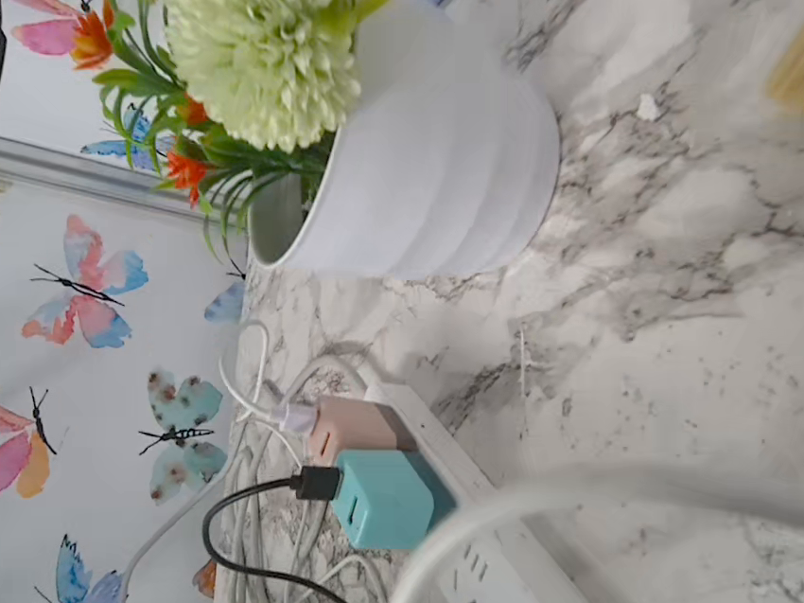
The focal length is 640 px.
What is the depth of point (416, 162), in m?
0.244
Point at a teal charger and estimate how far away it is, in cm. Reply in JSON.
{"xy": [393, 501], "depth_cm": 27.3}
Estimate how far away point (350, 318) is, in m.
0.480
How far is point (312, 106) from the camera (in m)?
0.199
